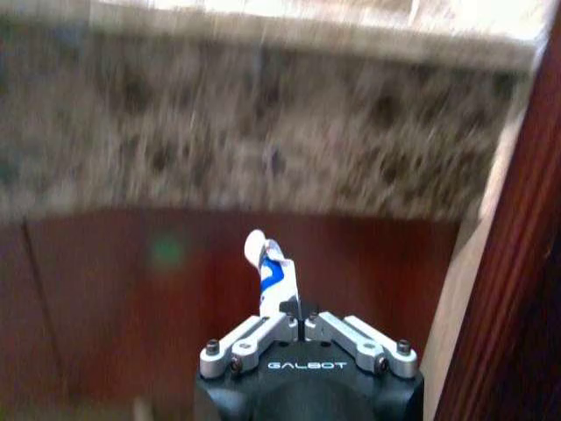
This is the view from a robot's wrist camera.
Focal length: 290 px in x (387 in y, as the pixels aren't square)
Is the gap between the camera and the spot at 114,145 smaller than 630 mm? (Y/N)
Answer: Y
The spot at 114,145 to the spot at 60,101, how far, in mm? A rough figure will do.
Answer: 71 mm
What distance separates the spot at 39,150 from the camera, in mm? A rough figure will do.
Answer: 382 mm
I'm wondering how far the spot at 38,155 is from the spot at 108,90. (Unit: mm) A rough figure will do.
Answer: 125 mm
